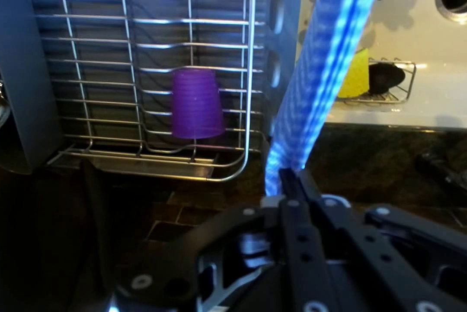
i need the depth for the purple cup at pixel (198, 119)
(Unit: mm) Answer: approximately 414 millimetres
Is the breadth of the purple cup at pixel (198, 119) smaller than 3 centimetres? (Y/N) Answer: N
